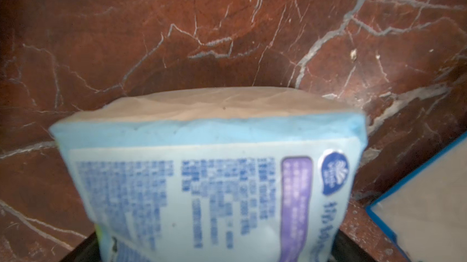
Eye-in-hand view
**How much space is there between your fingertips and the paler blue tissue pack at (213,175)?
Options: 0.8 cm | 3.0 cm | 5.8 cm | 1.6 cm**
5.8 cm

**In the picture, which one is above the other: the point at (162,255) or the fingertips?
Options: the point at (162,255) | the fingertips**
the fingertips

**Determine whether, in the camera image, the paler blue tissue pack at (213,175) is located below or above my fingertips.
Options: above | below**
above

